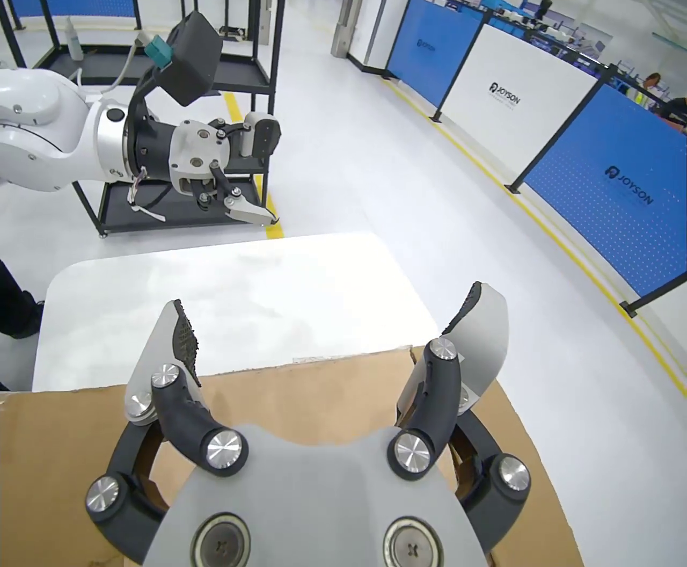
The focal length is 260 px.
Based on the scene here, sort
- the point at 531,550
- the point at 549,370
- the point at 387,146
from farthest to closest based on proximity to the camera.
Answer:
the point at 387,146
the point at 549,370
the point at 531,550

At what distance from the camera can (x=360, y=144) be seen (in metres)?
2.278

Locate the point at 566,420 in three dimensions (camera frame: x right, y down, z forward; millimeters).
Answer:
(1211, 672, 1155)

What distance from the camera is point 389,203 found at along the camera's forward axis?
186.2 cm

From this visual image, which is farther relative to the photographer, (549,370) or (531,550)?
(549,370)

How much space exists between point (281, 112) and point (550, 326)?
8.715ft

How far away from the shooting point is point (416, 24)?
9.851 feet

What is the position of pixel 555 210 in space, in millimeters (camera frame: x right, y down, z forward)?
(2120, -652, 2140)

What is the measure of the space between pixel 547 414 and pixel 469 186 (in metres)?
1.886

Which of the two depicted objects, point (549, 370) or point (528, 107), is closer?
point (549, 370)

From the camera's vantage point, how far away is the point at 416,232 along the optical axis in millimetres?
1741

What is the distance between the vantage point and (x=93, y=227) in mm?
1259

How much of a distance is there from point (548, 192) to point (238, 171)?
2.679 metres

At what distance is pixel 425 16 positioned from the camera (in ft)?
9.447

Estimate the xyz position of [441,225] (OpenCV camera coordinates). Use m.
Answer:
(0.870, -0.410, 1.833)

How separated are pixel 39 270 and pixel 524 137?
3642mm

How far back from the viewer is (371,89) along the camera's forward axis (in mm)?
3193

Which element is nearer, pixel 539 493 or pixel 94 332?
pixel 539 493

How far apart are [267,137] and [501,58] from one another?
11.235 ft

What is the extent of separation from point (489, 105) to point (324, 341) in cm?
339.1

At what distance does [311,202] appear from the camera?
169.2 cm

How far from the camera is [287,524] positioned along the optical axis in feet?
0.185

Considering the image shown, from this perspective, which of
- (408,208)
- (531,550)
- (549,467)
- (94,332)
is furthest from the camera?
(408,208)
